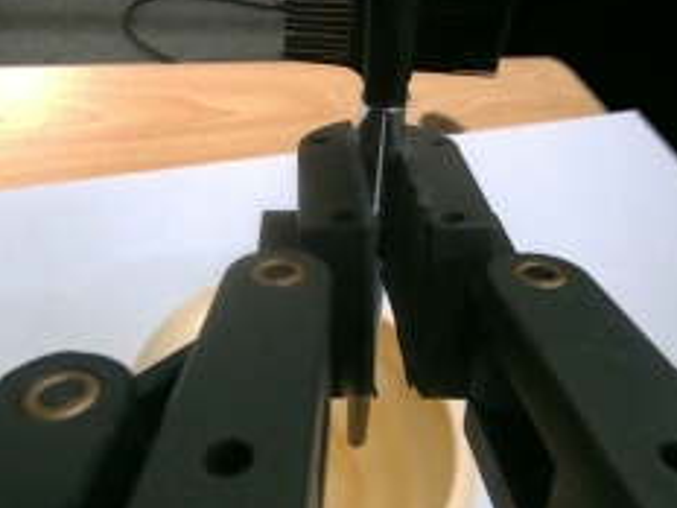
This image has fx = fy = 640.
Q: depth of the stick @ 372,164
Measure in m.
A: I'd say 0.107 m.
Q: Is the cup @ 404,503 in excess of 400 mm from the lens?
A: no
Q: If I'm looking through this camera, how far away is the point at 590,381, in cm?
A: It's about 6.1 cm away.
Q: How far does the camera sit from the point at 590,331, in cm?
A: It's about 6.8 cm away.
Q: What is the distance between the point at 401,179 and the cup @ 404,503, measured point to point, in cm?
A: Around 14.2 cm.
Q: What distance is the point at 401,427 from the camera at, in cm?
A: The camera is 21.0 cm from the point at 401,427.
